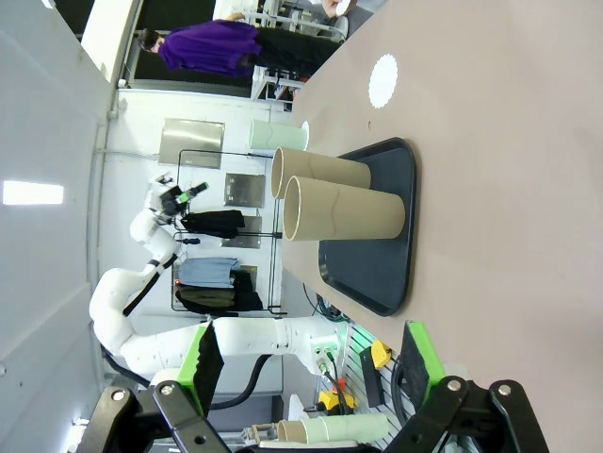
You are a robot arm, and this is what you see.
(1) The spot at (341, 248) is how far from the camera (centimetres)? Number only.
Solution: 67.4
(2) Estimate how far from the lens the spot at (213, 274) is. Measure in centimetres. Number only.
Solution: 384.4
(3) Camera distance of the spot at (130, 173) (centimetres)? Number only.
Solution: 382.4
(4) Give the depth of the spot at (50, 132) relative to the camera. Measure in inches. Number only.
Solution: 89.6
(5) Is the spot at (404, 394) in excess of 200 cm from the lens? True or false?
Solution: false
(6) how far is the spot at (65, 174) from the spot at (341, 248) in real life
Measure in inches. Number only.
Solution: 127.9
